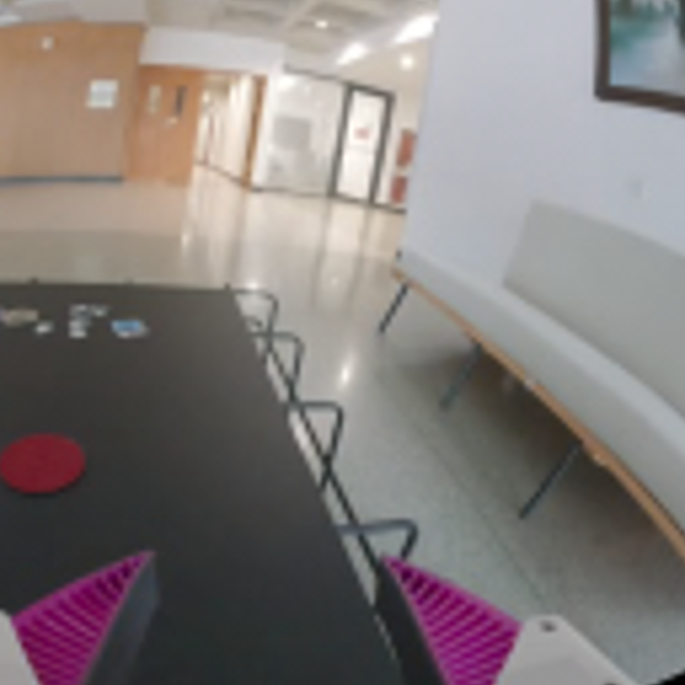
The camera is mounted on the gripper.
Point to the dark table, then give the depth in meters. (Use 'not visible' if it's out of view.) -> (179, 511), 0.37 m
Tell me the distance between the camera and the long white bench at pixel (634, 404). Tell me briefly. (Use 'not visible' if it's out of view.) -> It's roughly 0.89 m from the lens.
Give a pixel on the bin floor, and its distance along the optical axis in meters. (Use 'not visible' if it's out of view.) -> not visible
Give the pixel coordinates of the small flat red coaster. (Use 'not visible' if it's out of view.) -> (45, 462)
